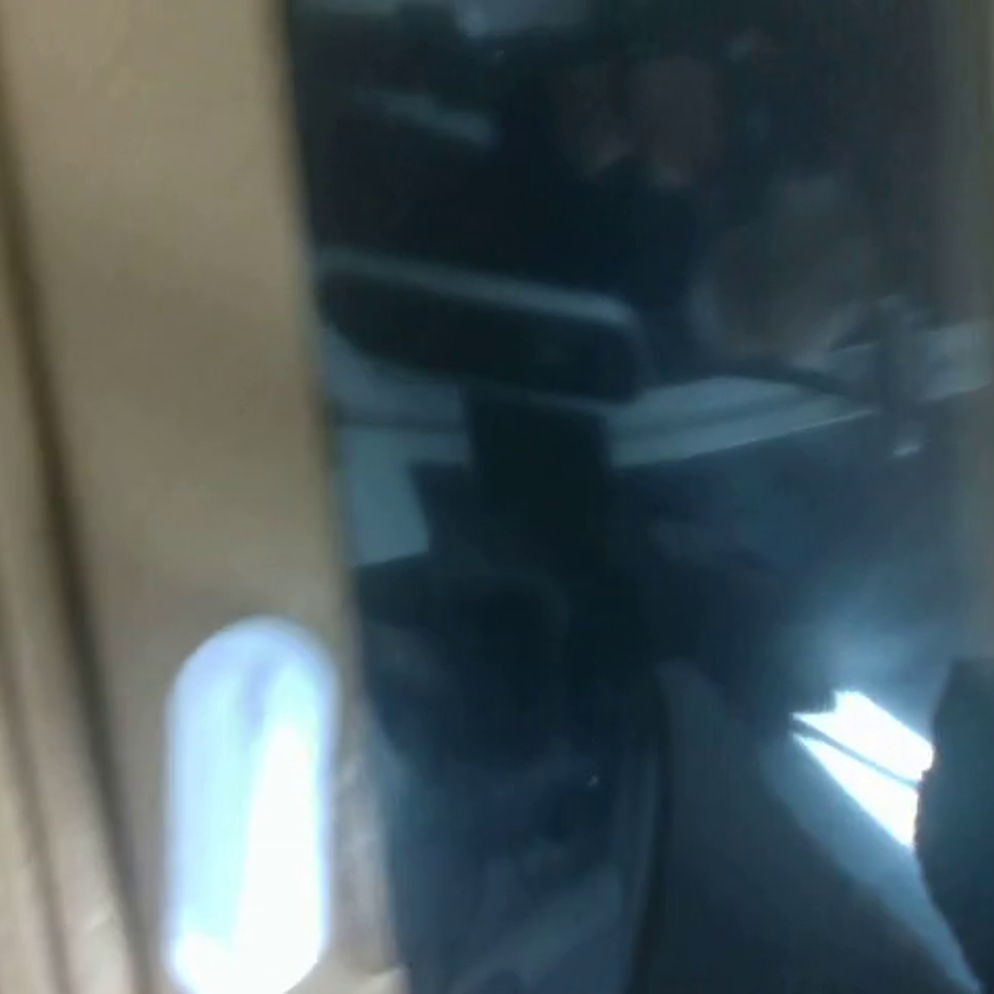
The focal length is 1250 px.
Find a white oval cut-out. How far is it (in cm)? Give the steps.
Position in the image: (253, 692)
Edges: (169, 804), (329, 806)
Apparent size = √((329 - 169)² + (806 - 804)²) = 160 px
Real size ≈ 1.8 cm
Distance = focal length × real size / apparent size = 1250 × 1.8 / 160 = 14.1 cm
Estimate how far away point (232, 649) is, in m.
0.138
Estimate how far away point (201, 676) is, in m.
0.136
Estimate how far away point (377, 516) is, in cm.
14.7
